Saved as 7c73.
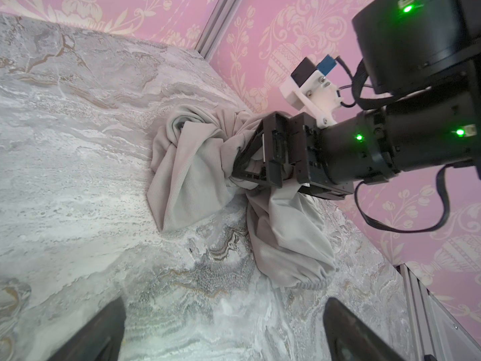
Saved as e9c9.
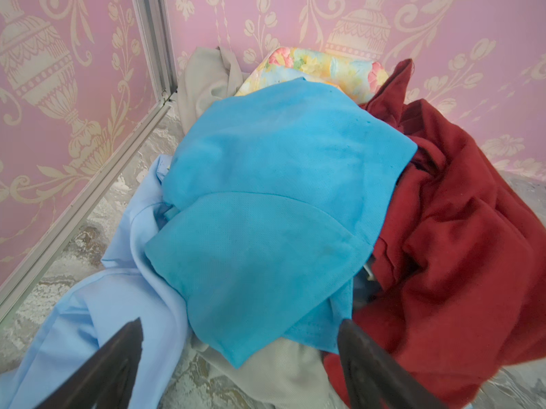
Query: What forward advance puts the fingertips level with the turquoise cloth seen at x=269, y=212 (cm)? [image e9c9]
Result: 8.8 centimetres
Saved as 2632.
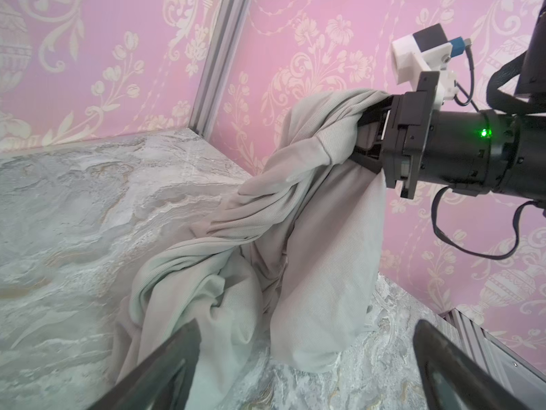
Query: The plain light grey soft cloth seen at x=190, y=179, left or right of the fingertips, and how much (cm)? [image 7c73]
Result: left 3.5 centimetres
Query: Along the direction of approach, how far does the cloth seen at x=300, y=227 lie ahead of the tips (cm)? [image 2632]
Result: 12.9 centimetres
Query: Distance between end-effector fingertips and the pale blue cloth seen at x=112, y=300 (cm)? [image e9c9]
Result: 14.0 centimetres
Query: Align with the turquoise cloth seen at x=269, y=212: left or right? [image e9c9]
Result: right
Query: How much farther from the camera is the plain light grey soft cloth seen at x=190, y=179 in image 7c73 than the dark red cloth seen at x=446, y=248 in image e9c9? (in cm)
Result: 8.2 centimetres
